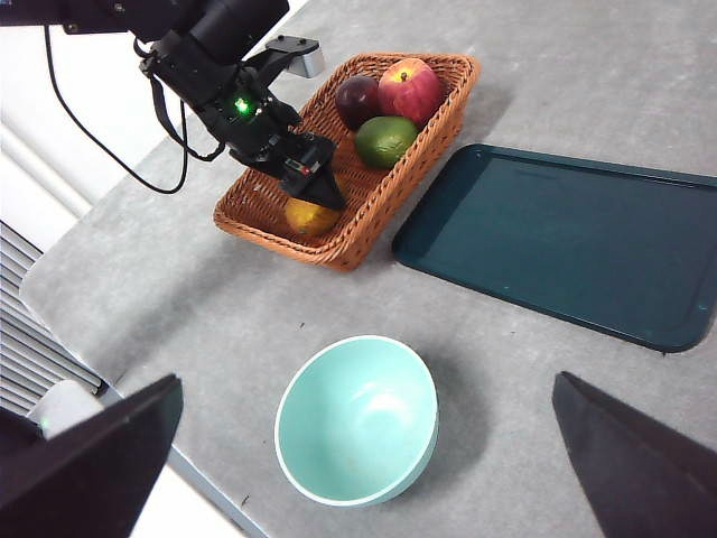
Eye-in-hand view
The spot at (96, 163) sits 140.7 centimetres from the camera.
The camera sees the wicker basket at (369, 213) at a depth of 45.5 centimetres.
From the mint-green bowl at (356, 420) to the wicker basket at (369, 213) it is 17.9 centimetres.
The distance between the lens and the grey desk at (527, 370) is 38.1 centimetres.
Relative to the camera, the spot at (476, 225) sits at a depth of 47.6 centimetres.
